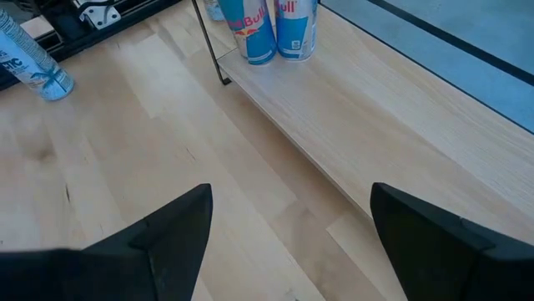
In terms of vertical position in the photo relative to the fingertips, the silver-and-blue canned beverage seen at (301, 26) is further up.
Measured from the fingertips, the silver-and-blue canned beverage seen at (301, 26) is 28 centimeters away.
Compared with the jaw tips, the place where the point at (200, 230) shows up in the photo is lower.
